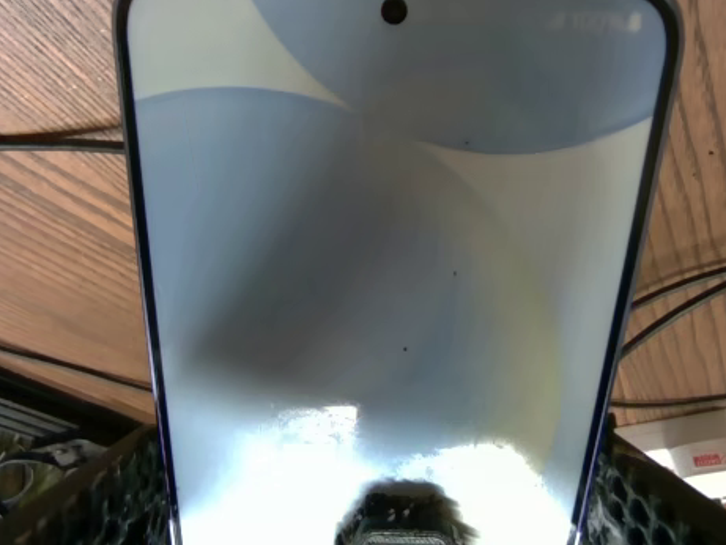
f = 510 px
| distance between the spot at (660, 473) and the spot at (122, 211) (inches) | 8.6 |
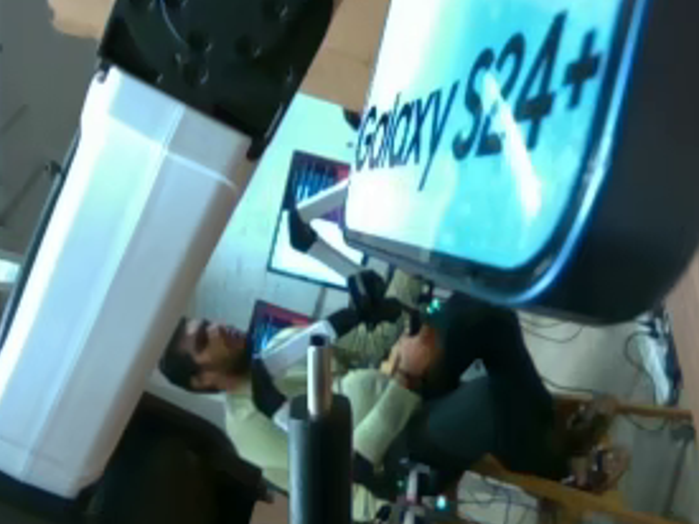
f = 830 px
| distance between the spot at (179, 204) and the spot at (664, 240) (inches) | 9.1 |
